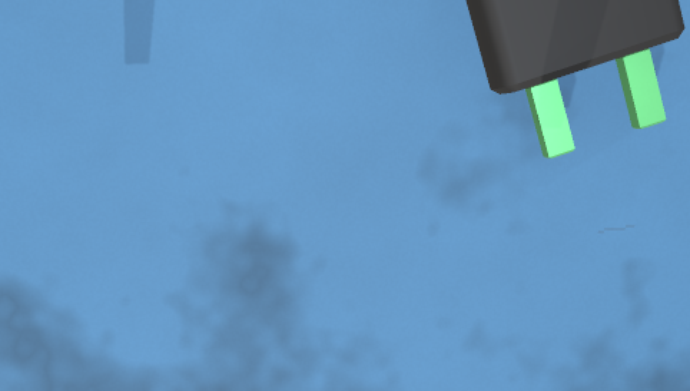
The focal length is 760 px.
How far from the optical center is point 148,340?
7.37 inches

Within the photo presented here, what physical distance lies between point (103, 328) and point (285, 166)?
61 mm

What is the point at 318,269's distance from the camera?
0.19m

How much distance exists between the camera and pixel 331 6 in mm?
184

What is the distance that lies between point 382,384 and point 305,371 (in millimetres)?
20

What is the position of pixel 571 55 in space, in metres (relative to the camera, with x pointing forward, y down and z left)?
(0.174, -0.031, -0.050)

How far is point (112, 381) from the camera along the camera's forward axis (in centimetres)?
18.7

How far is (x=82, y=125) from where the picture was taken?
7.13 inches

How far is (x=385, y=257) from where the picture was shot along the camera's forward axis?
19.1 cm

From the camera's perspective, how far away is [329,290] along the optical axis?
190 mm

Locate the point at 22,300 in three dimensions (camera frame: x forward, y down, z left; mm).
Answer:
(183, 26, 80)

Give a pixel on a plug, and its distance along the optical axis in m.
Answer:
(569, 5), 0.173 m

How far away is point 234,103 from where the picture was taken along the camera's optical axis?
18.4cm
